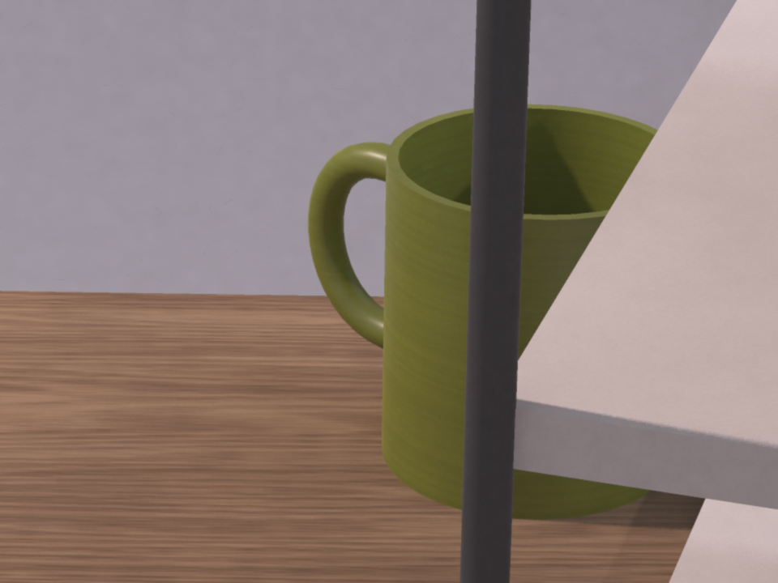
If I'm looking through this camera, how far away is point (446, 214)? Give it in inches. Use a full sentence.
From the viewpoint of this photo, point (446, 214) is 29.8 in away.

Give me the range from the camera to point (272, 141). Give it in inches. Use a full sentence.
The z-distance from the camera to point (272, 141) is 138.2 in.

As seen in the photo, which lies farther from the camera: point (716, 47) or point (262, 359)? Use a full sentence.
Out of point (716, 47) and point (262, 359), the one further from the camera is point (262, 359).

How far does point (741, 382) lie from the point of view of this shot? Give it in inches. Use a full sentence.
The z-distance from the camera to point (741, 382) is 20.9 in.

